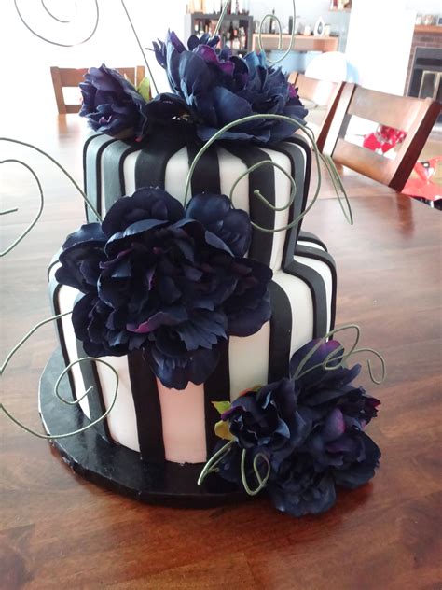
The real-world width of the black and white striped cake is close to 0.224 meters.
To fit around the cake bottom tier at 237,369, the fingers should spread 0.247 meters.
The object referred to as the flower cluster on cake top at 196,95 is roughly 0.155 meters long.
